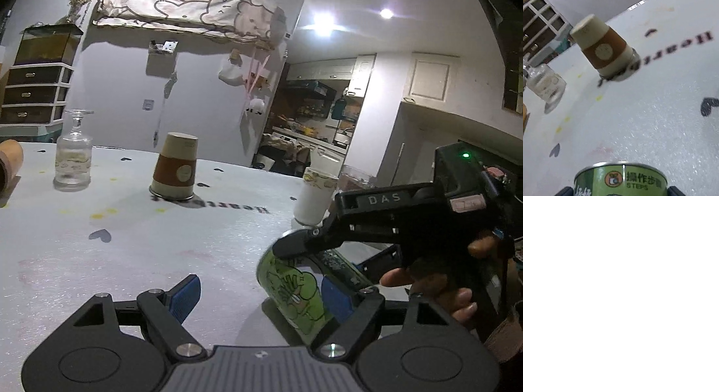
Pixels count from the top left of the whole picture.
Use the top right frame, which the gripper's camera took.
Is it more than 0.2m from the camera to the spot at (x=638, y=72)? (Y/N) Y
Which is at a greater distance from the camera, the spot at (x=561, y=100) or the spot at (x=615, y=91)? The spot at (x=561, y=100), it's more distant.
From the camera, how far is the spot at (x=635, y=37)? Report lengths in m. 0.425m, roughly.
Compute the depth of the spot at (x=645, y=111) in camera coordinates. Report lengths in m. Estimated at 0.252m.
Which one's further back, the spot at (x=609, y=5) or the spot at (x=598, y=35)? My answer is the spot at (x=609, y=5).
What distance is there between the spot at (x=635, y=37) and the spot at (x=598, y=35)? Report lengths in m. Looks like 0.117m.
